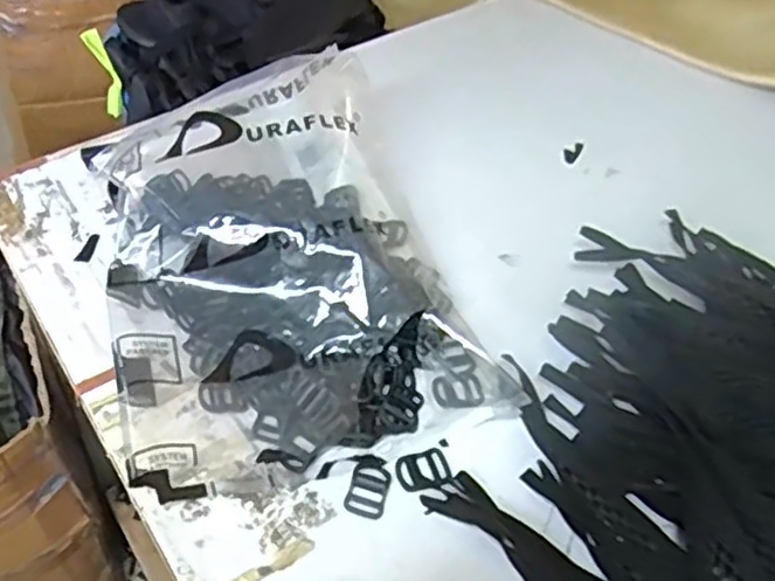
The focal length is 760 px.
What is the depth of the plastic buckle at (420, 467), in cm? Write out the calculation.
Edge pixels: (397, 479), (448, 464)
True size ≈ 3.7 cm
Apparent size = sqrt((448 - 397)^2 + (479 - 464)^2) = 53 px
Depth = focal length * true size / apparent size = 760 * 3.7 / 53 = 53.1 cm
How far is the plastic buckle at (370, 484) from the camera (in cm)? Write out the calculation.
Edge pixels: (378, 458), (360, 516)
True size ≈ 4.2 cm
Apparent size = sqrt((378 - 360)^2 + (516 - 458)^2) = 61 px
Depth = focal length * true size / apparent size = 760 * 4.2 / 61 = 52.3 cm
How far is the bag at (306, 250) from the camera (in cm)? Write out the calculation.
Edge pixels: (243, 77), (375, 457)
True size ≈ 31.6 cm
Apparent size = sqrt((375 - 243)^2 + (457 - 77)^2) = 402 px
Depth = focal length * true size / apparent size = 760 * 31.6 / 402 = 59.7 cm
